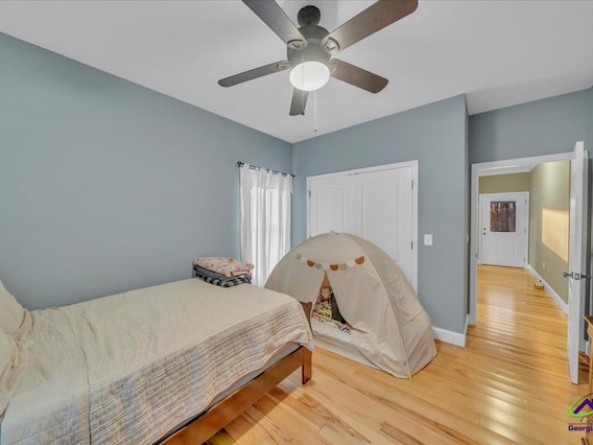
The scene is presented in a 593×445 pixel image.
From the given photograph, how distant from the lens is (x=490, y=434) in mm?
1511

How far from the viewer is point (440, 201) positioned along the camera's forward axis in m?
2.63

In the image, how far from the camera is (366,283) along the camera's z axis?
90.7 inches

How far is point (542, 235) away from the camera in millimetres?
5016

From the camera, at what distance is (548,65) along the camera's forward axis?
201 cm

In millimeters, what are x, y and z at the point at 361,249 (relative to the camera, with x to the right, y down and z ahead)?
(634, 260, 2418)

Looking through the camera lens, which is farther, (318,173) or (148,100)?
(318,173)

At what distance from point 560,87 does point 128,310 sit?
4.09m

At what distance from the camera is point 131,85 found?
84.0 inches

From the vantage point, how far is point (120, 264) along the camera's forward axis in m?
2.06

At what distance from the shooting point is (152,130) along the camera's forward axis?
227 cm

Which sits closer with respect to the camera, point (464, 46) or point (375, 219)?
point (464, 46)

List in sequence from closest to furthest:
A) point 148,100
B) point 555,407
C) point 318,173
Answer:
1. point 555,407
2. point 148,100
3. point 318,173

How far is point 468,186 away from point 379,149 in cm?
109

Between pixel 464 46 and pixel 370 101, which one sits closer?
pixel 464 46

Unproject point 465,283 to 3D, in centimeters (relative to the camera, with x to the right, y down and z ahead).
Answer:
(175, 64, 261)

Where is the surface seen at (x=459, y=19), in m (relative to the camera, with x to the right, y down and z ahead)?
(0.99, -1.23, 1.51)

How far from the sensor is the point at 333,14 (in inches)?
56.6

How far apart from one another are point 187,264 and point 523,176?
7.75 meters

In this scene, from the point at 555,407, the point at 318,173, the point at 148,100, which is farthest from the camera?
the point at 318,173

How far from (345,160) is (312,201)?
0.74 metres

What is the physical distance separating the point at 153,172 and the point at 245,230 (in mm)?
1230

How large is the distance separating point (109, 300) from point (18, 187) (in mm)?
980
